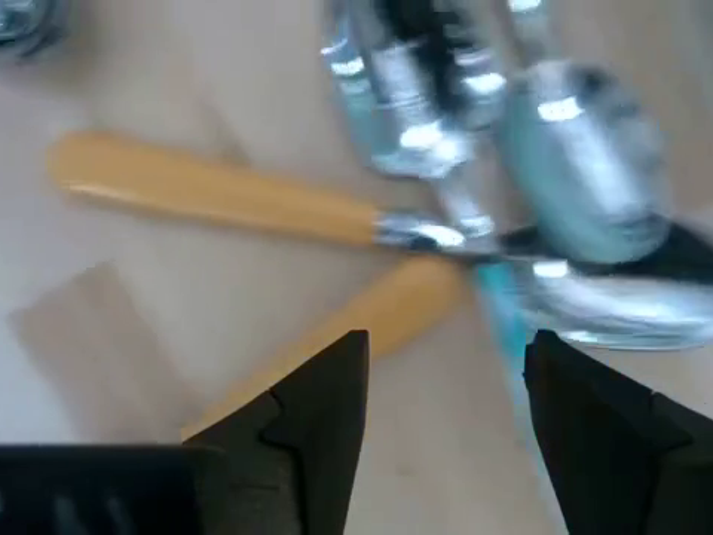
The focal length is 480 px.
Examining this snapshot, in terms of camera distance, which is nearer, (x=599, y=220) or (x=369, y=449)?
(x=599, y=220)

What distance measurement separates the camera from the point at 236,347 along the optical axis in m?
0.150

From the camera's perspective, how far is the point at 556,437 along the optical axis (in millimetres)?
84

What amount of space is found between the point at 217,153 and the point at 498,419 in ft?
0.381

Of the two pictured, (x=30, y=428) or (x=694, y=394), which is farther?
(x=30, y=428)

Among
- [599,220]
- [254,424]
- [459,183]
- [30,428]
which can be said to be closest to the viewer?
[254,424]

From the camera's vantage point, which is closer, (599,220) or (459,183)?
(599,220)

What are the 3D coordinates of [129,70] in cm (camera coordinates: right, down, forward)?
(-6.5, -5.7, 14.4)

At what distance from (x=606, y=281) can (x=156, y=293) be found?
5.04 inches

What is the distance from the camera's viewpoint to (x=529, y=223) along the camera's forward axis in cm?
12.7

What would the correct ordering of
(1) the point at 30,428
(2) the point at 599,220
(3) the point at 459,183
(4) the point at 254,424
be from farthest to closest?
(1) the point at 30,428, (3) the point at 459,183, (2) the point at 599,220, (4) the point at 254,424

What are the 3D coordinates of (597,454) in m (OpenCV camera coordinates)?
(0.036, 0.028, 0.069)

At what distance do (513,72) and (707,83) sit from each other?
0.057m

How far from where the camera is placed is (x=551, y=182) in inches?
4.70

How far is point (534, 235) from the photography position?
125 mm

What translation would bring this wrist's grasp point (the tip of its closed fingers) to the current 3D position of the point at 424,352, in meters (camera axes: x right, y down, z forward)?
(0.000, 0.007, 0.038)

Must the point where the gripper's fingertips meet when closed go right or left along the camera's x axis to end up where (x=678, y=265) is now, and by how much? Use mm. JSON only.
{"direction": "right", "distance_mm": 61}

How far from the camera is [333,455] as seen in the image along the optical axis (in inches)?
3.00

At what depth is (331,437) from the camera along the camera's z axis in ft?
0.245

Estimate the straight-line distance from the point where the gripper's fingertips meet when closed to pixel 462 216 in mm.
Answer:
46

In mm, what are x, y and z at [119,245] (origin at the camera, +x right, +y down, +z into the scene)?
(-70, -6, 150)

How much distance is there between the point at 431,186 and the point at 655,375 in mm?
90

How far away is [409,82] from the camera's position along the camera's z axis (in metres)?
0.127

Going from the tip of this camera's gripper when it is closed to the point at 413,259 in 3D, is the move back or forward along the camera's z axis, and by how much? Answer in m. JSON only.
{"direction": "forward", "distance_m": 0.032}

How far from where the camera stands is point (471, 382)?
145 millimetres
